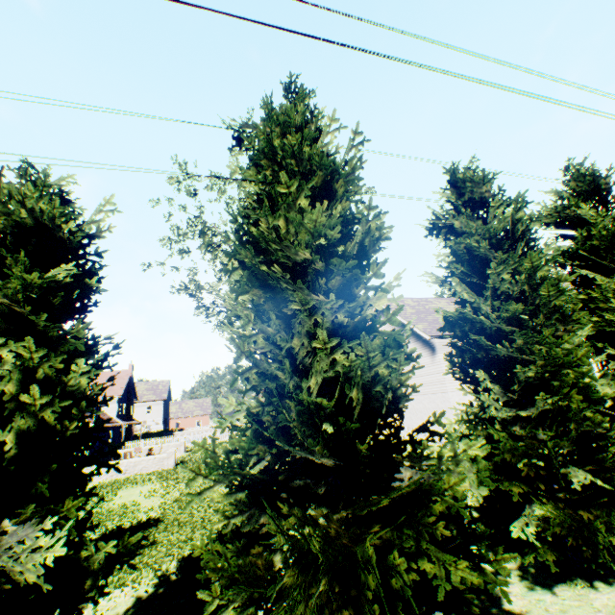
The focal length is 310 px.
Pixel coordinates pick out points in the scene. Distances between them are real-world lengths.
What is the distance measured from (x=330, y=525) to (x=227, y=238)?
5.51m

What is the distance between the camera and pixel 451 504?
4.35 meters

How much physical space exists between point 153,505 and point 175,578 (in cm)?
536

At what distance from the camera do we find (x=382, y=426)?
6422mm

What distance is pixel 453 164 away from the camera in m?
9.51

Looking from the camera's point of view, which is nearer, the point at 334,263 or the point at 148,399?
the point at 334,263

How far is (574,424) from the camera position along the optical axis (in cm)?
644

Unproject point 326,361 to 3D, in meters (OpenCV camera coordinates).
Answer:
(0.32, 0.91, 5.18)

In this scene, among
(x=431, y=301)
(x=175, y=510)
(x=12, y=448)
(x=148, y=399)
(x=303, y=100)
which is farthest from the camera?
(x=148, y=399)

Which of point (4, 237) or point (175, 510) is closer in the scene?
point (4, 237)

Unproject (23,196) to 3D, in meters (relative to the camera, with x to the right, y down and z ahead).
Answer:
(-4.45, -1.74, 4.82)

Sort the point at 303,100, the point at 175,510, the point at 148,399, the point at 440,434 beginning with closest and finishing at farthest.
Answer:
the point at 440,434 → the point at 303,100 → the point at 175,510 → the point at 148,399

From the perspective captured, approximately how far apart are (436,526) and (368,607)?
4.66ft

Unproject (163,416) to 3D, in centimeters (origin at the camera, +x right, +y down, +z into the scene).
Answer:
(-2844, 2159, 6088)

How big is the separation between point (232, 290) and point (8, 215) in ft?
12.2

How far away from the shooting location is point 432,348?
64.1ft

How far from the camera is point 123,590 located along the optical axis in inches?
300

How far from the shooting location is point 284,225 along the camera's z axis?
20.1 ft

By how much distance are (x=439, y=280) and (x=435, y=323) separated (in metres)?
12.4

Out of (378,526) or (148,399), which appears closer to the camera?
(378,526)

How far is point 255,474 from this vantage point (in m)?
5.57

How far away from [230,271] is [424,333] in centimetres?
1575

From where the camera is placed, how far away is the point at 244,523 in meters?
5.11
